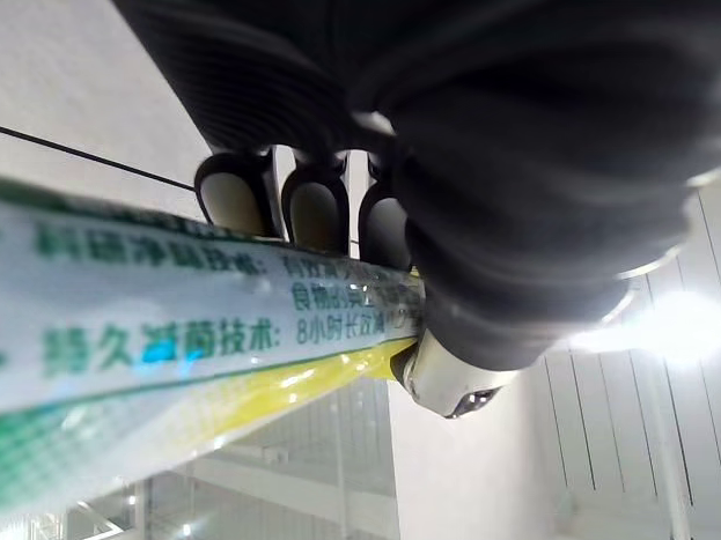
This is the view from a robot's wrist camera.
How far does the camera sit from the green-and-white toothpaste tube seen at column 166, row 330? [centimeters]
Somewhere near 4.6 centimeters.

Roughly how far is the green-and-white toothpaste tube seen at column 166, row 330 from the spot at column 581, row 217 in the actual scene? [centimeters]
Best guess: 6.2 centimeters.

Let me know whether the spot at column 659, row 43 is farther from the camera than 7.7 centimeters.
No

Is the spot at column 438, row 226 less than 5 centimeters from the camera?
No

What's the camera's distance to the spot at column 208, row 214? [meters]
About 0.105 meters.

